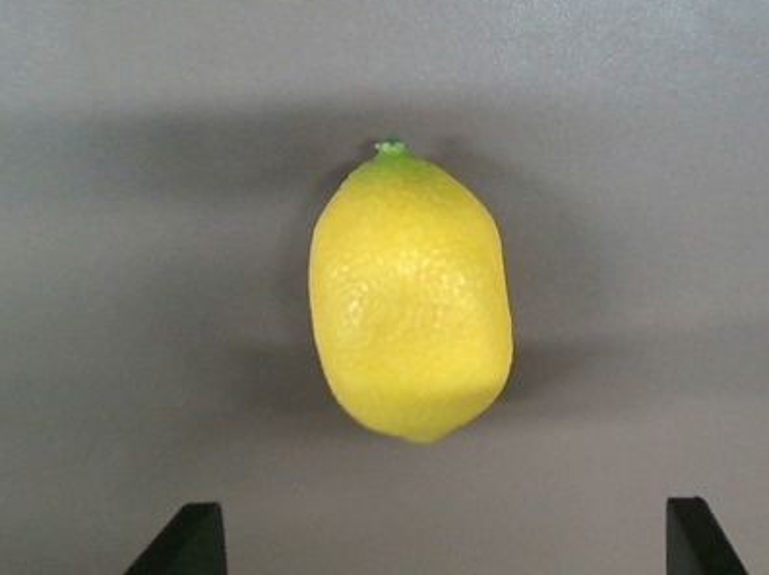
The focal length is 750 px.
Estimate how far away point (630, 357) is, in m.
0.27
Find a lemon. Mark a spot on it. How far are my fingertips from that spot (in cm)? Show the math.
Where the fingertips would meet: at (447, 510), depth ~ 16.4 cm
Lemon: at (409, 295), depth ~ 20.7 cm
Forward = object depth - fingertip depth = 20.7 - 16.4 = 4.3 cm
Right of the fingertips ~ -1.3 cm
Down from the fingertips ~ -4.4 cm
Total distance = sqrt(forward**2 + right**2 + down**2) = sqrt(4.3**2 + (-1.3)**2 + (-4.4)**2) = 6.3 cm
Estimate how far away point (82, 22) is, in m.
0.24
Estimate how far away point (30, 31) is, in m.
0.24
